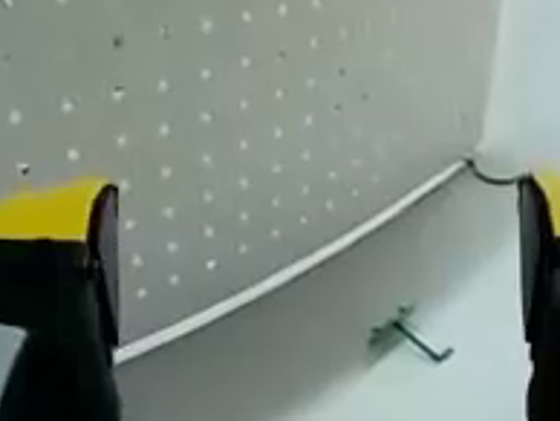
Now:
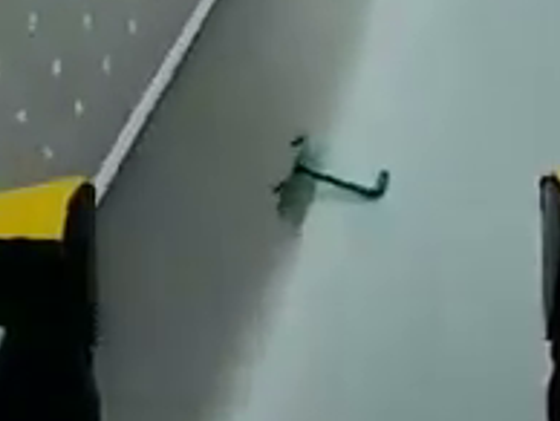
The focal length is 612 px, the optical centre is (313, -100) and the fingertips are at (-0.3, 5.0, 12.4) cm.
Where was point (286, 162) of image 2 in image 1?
[390, 317]
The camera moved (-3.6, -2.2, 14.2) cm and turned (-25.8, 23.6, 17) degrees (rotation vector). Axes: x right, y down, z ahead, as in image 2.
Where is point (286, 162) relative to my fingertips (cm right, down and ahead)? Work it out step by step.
Same point in image 1: (390, 317)
Lens distortion: too large to triangulate
Estimated depth: about 26.4 cm
Right of the camera: about -1.2 cm
Down from the camera: about 12.1 cm
Offset = (right, down, depth) - fingertips = (-1.2, 12.1, 26.4) - (-0.3, 5.0, 12.4) = (-0.9, 7.1, 14.0) cm
Would closing now pinch that exact spot? no
